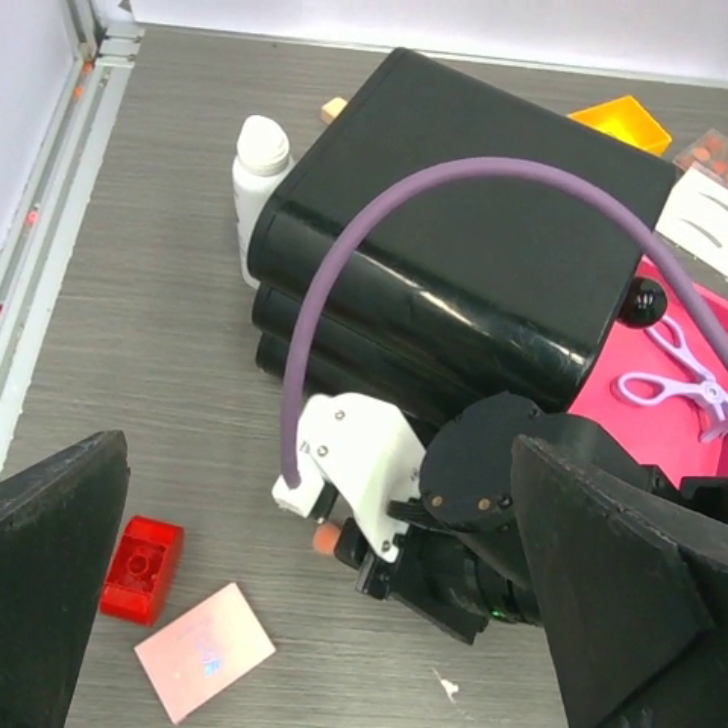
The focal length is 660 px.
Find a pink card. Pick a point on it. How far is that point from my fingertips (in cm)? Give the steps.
Where the fingertips would meet: at (318, 447), depth ≈ 14.9 cm
Pink card: at (202, 652), depth ≈ 40.7 cm
Forward = object depth − fingertip depth = 40.7 − 14.9 = 25.8 cm
Right of the fingertips ≈ -7.7 cm
Down from the fingertips ≈ 15.9 cm
Distance = √(forward² + right² + down²) = √(25.8² + (-7.7)² + 15.9²) = 31.3 cm
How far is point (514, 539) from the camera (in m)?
0.227
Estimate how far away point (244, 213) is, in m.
0.465
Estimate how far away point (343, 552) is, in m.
0.332
